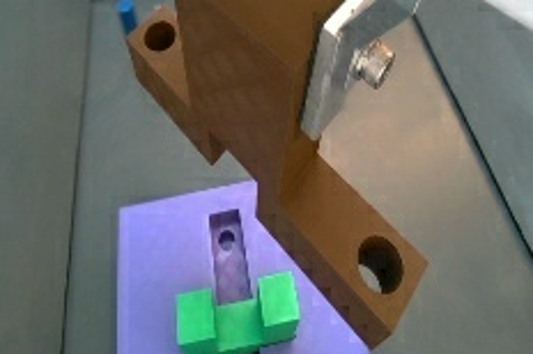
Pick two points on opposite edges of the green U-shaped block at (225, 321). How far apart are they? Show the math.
Actual size ≈ 9.8 cm
Endpoints: (178, 332), (297, 307)
Size in pixels = √((297 − 178)² + (332 − 307)²) = 122 px
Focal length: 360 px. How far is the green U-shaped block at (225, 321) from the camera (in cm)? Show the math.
Depth = focal length × actual size / size in pixels = 360 × 9.8 / 122 = 28.9 cm
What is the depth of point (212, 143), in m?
0.217
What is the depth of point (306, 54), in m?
0.123
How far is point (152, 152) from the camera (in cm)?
49.6
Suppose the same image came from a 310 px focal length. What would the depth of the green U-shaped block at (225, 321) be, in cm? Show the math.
Depth = focal length × actual size / size in pixels = 310 × 9.8 / 122 = 24.9 cm
